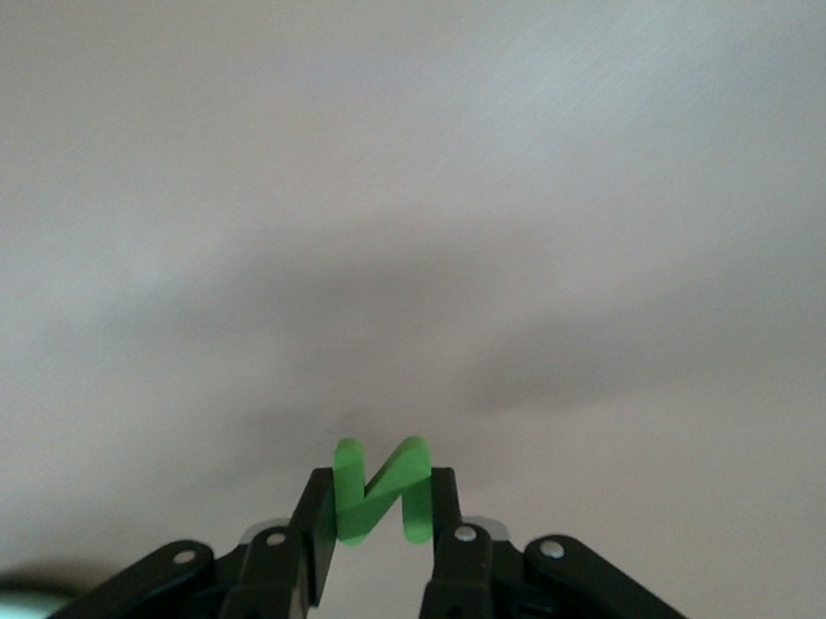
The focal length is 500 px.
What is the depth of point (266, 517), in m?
0.246
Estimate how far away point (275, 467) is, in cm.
23.9
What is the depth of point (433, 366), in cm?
22.2
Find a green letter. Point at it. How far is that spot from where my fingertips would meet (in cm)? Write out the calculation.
Where the fingertips would meet: at (382, 493), depth: about 16.4 cm
Green letter: at (403, 477), depth: about 14.7 cm
Forward = object depth - fingertip depth = 14.7 - 16.4 = -1.7 cm
Right of the fingertips: about 0.7 cm
Down from the fingertips: about -1.1 cm
Distance = sqrt(forward^2 + right^2 + down^2) = sqrt((-1.7)^2 + 0.7^2 + (-1.1)^2) = 2.1 cm
